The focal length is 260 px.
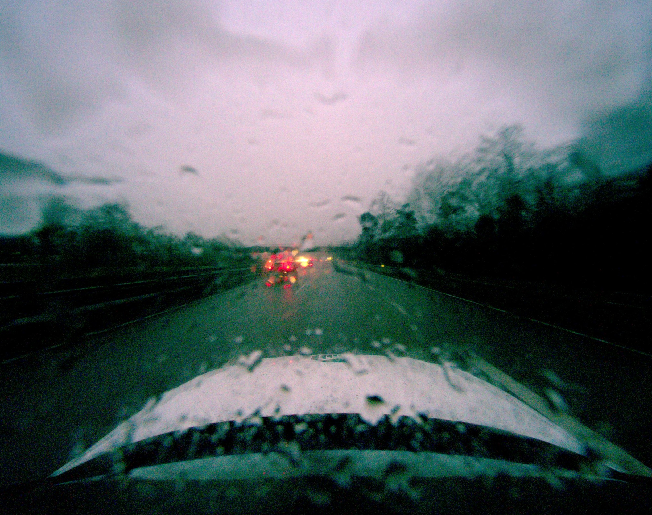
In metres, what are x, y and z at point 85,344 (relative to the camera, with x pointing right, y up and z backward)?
(-4.55, -1.62, -4.95)

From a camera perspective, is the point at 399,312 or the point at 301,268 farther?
the point at 301,268

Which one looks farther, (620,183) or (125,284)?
(620,183)

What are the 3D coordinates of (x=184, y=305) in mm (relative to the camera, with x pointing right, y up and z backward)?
(-5018, -1666, -9207)

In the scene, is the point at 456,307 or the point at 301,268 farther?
the point at 301,268

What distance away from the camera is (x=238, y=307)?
8.44 meters

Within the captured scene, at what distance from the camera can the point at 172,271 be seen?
10588 mm

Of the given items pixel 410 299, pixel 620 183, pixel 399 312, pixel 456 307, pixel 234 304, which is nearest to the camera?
pixel 399 312

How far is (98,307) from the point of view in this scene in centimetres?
751

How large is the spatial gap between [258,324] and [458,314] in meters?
5.46

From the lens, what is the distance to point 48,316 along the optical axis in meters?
6.06

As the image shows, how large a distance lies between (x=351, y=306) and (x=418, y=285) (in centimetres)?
874

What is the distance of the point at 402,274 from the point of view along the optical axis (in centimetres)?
2263

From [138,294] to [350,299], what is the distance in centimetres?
698

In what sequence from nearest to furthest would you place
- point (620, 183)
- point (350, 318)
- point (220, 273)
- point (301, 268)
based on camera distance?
point (350, 318) → point (220, 273) → point (620, 183) → point (301, 268)

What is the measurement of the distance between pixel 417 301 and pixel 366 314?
3.19 metres

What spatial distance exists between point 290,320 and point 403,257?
37194mm

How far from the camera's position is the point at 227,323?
20.9ft

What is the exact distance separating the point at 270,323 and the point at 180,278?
720cm

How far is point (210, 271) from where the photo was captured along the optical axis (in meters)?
14.1

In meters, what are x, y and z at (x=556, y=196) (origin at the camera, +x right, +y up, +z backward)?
(26.79, 6.98, -29.59)

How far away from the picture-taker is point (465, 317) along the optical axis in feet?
22.7

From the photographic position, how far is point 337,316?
6.91 meters
